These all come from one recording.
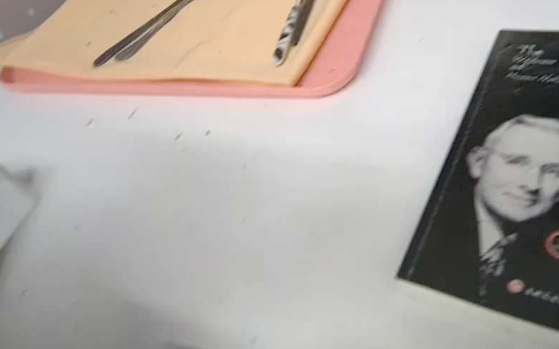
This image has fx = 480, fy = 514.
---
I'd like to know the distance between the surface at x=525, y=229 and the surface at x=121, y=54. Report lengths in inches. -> About 14.2 in.
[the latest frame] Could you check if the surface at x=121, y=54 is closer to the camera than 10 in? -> Nope.
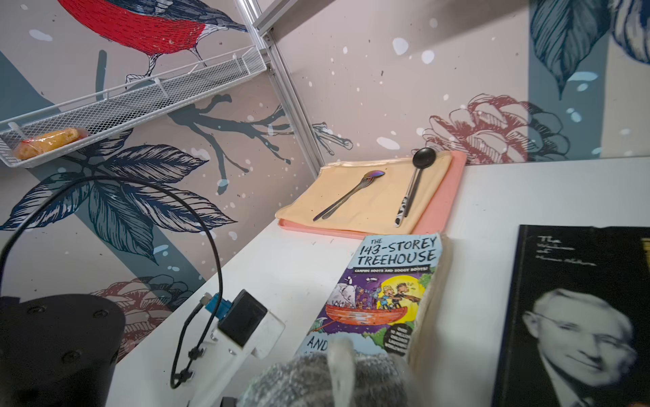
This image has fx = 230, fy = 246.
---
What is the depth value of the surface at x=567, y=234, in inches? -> About 9.5 in.
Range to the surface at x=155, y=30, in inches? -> About 18.3 in.
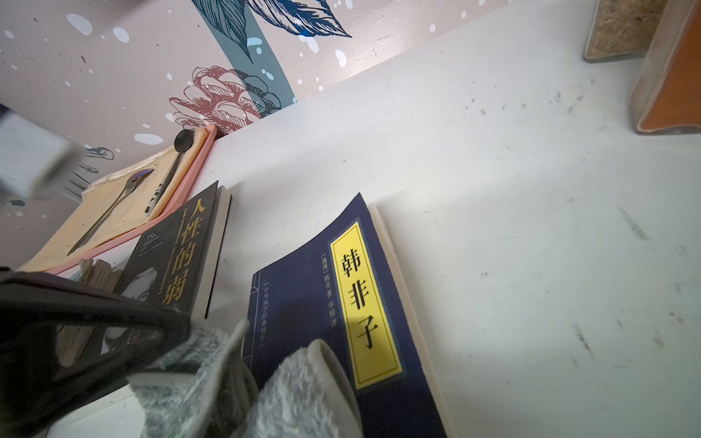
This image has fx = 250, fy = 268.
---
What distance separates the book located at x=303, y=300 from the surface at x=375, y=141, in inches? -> About 5.9 in.
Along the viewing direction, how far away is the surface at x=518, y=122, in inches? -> About 6.1 in.
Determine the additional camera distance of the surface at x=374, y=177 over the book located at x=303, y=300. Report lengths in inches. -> About 1.7 in.
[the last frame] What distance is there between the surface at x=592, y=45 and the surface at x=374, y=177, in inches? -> About 6.5 in.
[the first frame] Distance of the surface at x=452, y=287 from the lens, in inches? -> About 8.4 in.
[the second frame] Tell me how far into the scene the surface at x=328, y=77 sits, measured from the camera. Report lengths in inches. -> About 22.5 in.
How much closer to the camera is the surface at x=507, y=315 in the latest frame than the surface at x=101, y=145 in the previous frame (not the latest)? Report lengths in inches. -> 11.8 in.
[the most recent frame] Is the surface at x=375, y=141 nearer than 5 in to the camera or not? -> Nope.
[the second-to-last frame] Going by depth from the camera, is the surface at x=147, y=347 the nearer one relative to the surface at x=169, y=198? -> Yep.
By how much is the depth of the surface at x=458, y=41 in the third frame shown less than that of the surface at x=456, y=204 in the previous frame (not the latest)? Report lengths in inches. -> 4.0 in.
